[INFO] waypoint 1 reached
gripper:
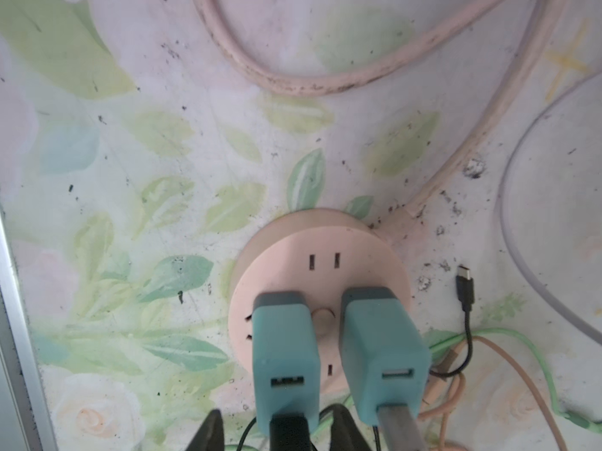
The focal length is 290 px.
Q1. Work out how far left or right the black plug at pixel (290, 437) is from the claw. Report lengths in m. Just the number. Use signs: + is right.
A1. 0.006

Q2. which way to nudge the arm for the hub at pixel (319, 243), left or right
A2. right

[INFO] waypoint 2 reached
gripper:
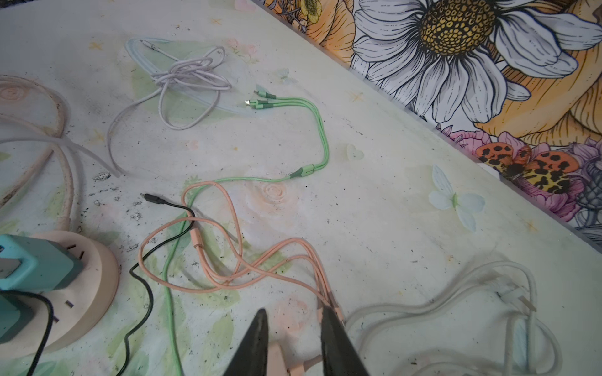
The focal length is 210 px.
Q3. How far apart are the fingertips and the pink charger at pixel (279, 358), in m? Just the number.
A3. 0.145

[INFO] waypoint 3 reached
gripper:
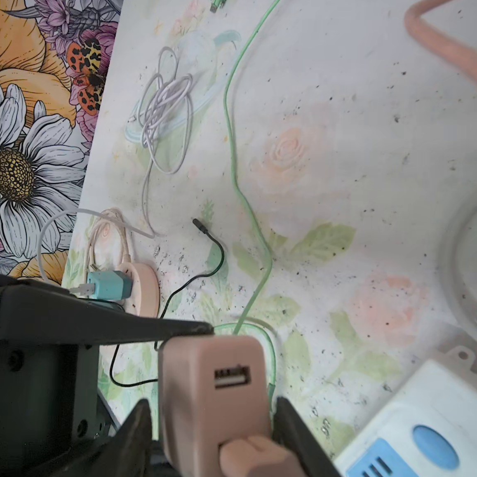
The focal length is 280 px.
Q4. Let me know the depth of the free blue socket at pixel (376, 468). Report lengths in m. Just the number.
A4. 0.156

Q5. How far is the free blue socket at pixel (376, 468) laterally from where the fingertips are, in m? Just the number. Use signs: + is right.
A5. 0.095

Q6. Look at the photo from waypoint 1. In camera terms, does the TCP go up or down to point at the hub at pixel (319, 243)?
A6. up

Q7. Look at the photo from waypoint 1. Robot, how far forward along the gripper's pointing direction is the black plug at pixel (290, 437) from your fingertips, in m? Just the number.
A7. 0.005

